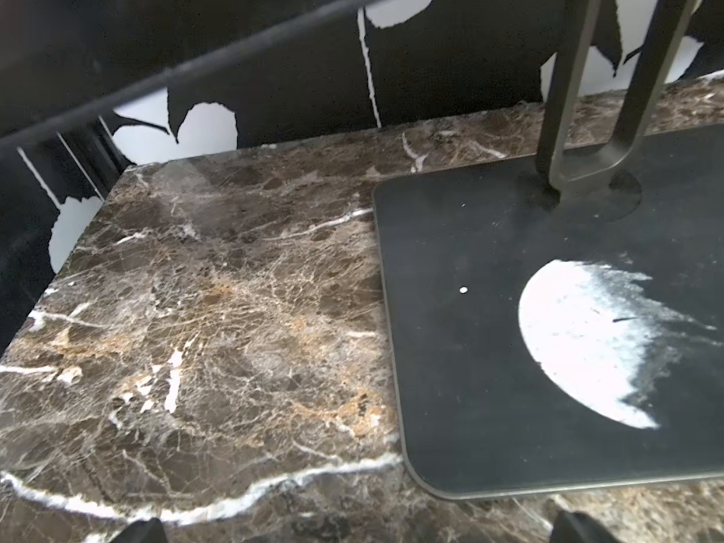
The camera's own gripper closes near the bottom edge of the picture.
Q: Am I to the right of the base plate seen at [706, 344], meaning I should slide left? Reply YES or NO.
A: NO
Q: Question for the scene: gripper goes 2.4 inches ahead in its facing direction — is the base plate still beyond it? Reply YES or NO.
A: YES
